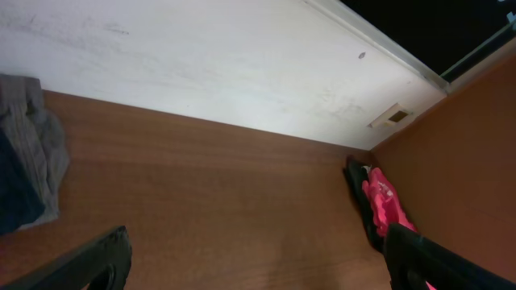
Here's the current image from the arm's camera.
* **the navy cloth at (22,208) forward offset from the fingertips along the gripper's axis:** 18.4 cm
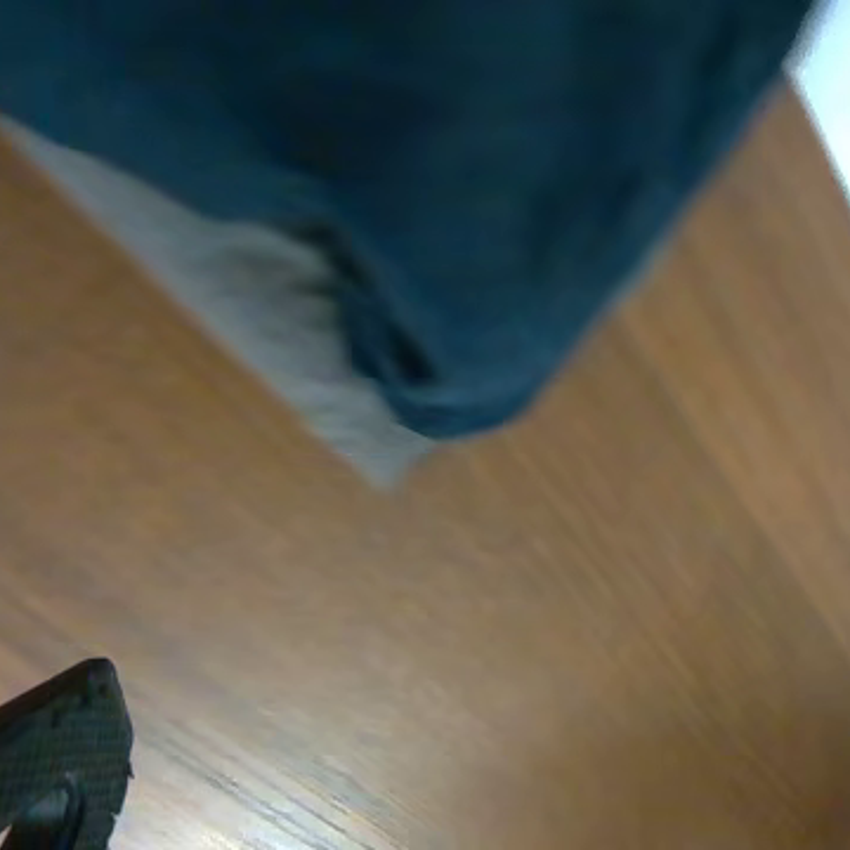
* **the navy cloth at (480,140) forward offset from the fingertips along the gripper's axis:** 22.6 cm
